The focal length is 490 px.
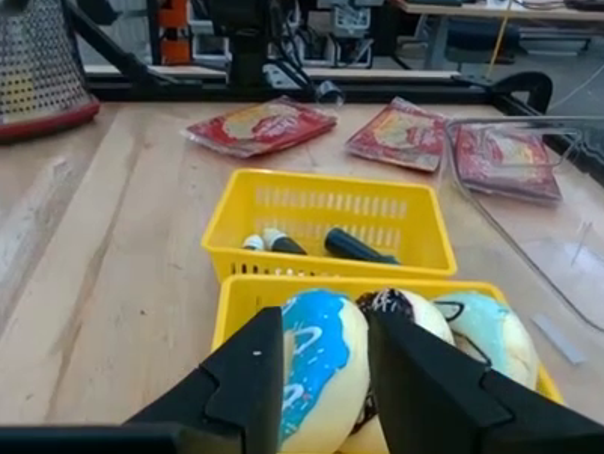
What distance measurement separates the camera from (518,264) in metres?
0.398

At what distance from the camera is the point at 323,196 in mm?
378

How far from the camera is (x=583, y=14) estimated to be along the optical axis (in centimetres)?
216.0

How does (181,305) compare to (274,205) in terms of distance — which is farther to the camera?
(274,205)

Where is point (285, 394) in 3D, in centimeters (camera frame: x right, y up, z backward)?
(-0.7, -6.9, -20.2)

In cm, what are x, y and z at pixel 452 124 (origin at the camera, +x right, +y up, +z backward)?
(17.3, 11.8, -58.2)

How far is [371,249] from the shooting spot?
0.359 meters

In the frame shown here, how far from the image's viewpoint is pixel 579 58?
12.137 feet

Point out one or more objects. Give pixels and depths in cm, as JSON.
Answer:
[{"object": "doughnuts", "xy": [323, 368], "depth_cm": 19.8}, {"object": "packets", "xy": [262, 127], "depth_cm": 56.8}, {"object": "grater", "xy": [11, 59], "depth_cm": 50.5}]

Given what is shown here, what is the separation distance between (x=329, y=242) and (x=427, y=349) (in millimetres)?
285

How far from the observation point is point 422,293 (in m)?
0.271

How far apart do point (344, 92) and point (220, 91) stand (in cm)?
17.0

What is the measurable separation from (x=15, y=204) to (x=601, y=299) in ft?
1.571

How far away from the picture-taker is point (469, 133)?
1.803 ft

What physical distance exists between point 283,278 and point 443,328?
89 mm

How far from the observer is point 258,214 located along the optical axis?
383 millimetres

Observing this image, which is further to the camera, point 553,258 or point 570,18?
point 570,18
